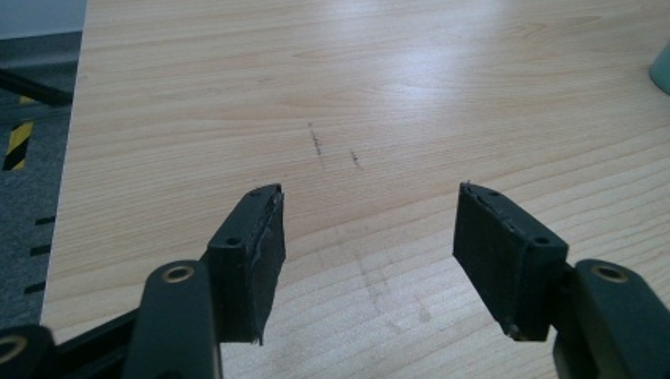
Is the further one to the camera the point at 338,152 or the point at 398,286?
the point at 338,152

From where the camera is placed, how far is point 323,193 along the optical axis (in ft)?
0.66

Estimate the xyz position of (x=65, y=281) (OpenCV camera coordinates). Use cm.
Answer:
(-12.8, 4.4, 16.2)

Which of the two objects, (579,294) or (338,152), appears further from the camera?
(338,152)

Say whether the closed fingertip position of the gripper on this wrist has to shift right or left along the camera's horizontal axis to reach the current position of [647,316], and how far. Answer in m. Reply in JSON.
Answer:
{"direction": "right", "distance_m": 0.042}

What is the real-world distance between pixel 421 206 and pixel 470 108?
0.332ft

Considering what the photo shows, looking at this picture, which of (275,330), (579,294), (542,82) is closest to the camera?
(579,294)

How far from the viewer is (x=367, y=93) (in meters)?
0.26

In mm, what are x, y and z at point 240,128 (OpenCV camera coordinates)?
(-62, -40, 226)

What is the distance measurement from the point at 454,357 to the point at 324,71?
0.695ft

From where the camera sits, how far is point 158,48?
27.2 cm

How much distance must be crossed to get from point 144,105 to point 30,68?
1.24 metres

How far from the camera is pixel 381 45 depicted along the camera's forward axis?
29.3 cm

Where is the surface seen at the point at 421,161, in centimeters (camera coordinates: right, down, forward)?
(5.5, -1.8, 22.0)

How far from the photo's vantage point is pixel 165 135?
8.62 inches

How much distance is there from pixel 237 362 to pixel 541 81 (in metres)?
0.30

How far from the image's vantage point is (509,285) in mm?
78

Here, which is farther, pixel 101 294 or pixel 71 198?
pixel 71 198

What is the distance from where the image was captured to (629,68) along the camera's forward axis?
297 millimetres

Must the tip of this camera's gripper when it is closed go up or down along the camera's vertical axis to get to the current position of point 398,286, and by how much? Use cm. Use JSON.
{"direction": "down", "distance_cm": 4.1}

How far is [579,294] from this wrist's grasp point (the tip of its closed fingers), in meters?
0.06

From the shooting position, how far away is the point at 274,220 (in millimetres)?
89

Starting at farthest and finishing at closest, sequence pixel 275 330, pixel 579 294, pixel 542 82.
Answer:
pixel 542 82, pixel 275 330, pixel 579 294

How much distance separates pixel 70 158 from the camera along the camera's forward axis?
205 millimetres

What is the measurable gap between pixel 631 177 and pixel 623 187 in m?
0.01

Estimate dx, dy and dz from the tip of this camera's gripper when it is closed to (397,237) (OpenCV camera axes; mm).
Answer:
(24, 19, 73)

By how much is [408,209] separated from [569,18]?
308 mm
